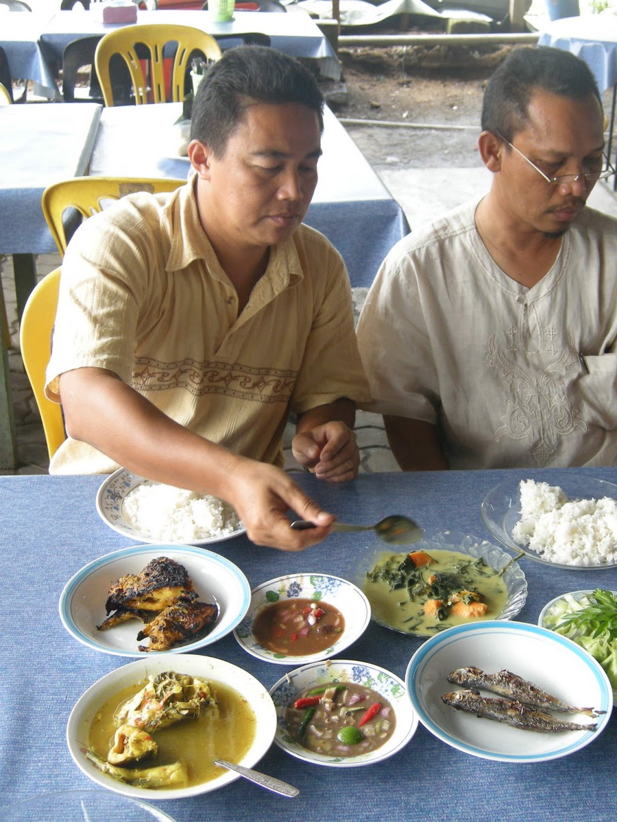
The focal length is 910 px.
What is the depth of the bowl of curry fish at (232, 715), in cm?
111.6
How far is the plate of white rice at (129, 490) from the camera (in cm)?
152.7
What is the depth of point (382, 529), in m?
1.56
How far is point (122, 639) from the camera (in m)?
1.37
